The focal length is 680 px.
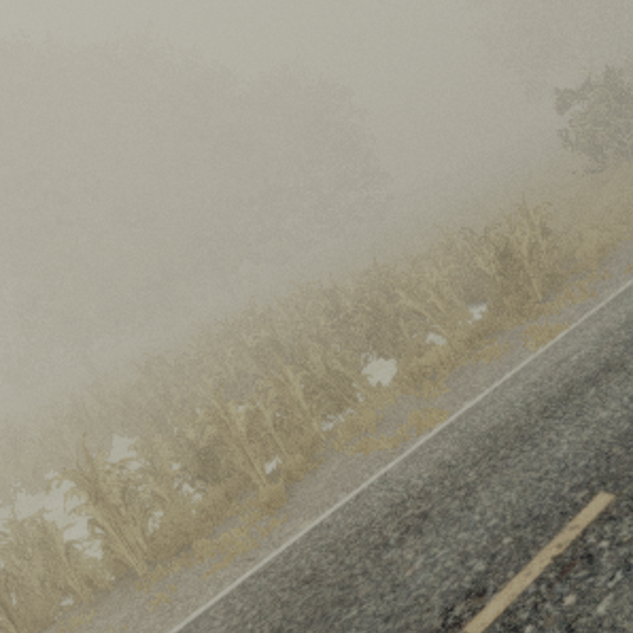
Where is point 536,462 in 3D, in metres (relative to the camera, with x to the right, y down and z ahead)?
(2.30, 1.51, 6.77)

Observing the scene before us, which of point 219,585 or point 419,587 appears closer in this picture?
point 419,587

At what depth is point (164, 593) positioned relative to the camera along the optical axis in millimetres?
8885

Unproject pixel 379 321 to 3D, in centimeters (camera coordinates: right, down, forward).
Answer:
(143, 12, 1459)

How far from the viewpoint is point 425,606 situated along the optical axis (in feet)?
18.0

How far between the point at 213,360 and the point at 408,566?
12629mm

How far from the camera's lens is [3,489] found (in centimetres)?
2024

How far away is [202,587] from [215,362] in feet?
33.7

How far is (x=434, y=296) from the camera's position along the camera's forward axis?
43.4 feet

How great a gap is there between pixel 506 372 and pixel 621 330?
193cm

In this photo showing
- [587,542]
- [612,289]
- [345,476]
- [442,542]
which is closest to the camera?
[587,542]

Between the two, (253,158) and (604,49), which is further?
(604,49)

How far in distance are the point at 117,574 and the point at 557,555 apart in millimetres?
7343

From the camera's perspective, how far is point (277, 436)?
11.8 meters

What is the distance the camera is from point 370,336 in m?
15.2

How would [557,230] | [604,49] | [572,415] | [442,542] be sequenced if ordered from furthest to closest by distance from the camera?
[604,49] → [557,230] → [572,415] → [442,542]

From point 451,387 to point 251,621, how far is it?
17.6 feet

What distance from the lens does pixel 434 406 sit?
34.6 ft

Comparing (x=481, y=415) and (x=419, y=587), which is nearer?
(x=419, y=587)
